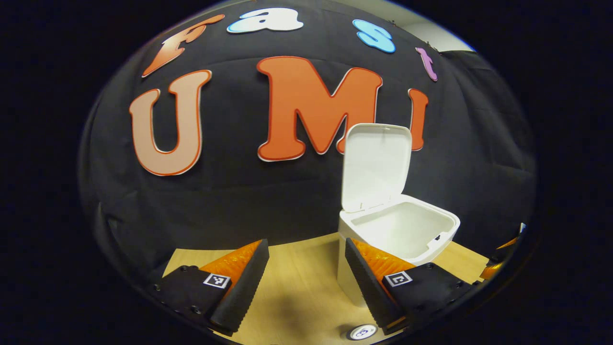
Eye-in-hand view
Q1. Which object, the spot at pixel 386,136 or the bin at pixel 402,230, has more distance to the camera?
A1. The bin at pixel 402,230.

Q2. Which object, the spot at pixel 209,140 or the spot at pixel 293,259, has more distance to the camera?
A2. The spot at pixel 293,259.

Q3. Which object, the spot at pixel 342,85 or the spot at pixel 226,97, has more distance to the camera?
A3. The spot at pixel 342,85.

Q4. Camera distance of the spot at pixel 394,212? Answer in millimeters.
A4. Approx. 337 millimeters.

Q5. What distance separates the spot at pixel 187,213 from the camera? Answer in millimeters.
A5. Approx. 377 millimeters.

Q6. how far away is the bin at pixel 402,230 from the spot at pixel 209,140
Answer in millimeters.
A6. Approx. 563 millimeters.

